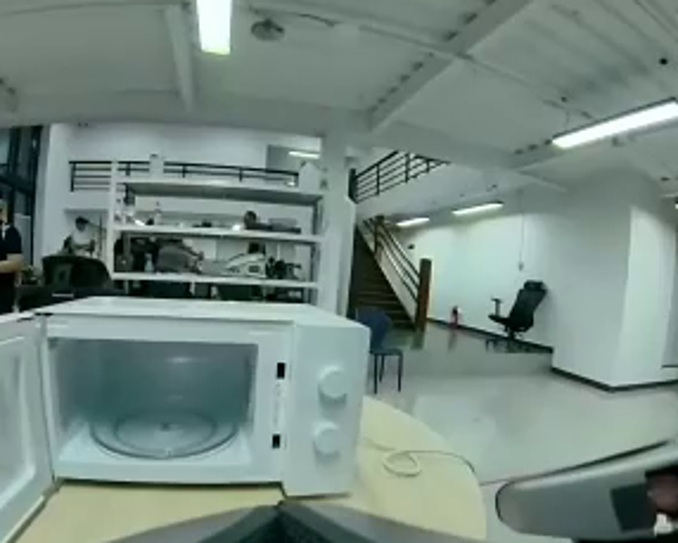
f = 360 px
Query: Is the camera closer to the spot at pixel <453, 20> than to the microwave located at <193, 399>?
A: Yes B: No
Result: B
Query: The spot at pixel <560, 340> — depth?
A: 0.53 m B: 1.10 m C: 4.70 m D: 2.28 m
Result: C
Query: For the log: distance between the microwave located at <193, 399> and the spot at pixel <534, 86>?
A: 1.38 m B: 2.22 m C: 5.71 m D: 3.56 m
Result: D
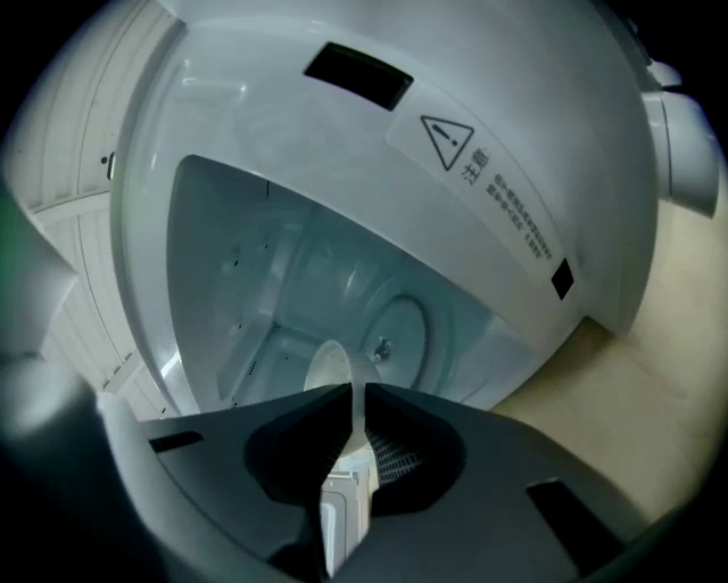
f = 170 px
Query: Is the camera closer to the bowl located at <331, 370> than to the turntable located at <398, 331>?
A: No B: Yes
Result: B
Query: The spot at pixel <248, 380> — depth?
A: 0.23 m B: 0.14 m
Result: A
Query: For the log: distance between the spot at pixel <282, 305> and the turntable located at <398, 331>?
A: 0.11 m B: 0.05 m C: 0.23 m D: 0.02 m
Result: C
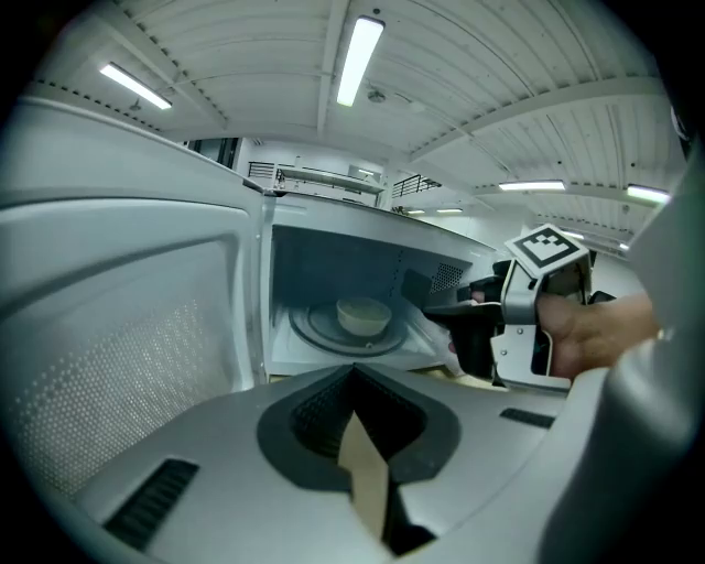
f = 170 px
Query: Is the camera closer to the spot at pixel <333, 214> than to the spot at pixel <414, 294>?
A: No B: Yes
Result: B
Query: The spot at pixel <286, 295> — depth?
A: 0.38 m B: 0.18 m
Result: A
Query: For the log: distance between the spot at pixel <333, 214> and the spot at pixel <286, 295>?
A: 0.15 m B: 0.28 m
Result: B
